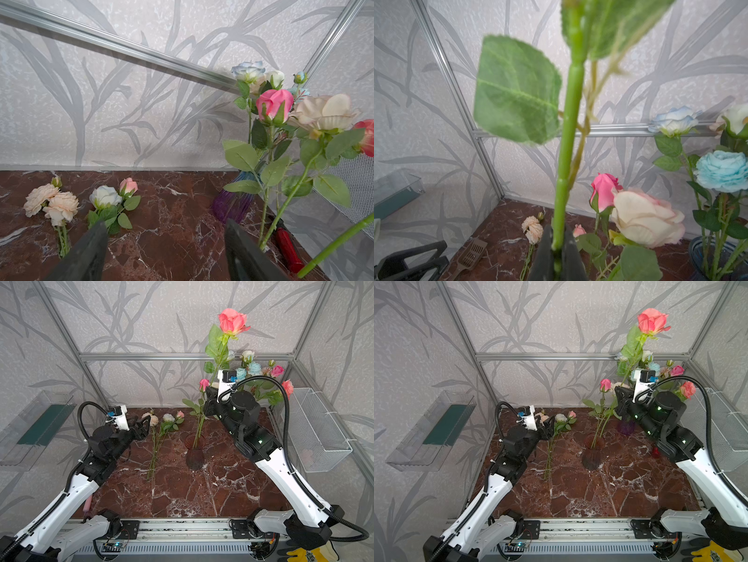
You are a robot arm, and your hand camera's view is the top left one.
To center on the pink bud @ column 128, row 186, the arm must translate left.
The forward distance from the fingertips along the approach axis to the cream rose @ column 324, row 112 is 0.18 m.
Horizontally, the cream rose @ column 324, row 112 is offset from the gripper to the right.
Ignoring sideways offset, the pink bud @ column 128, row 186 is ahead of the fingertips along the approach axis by 0.33 m.
